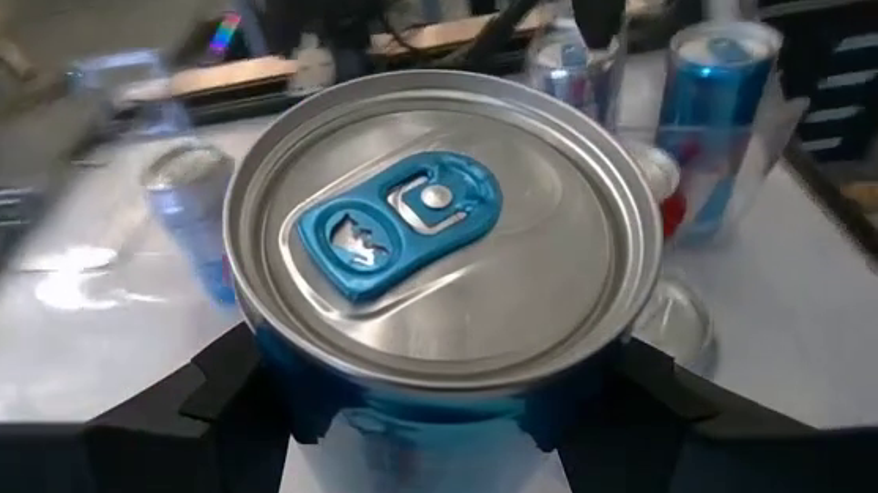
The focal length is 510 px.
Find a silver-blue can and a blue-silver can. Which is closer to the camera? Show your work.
Silver-blue can: at (442, 227), depth ~ 7.3 cm
Blue-silver can: at (722, 55), depth ~ 28.5 cm
Compare the depths: 7.3 < 28.5
Answer: silver-blue can
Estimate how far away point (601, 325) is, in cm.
6.5
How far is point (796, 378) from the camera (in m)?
0.275
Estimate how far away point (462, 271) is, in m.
0.071
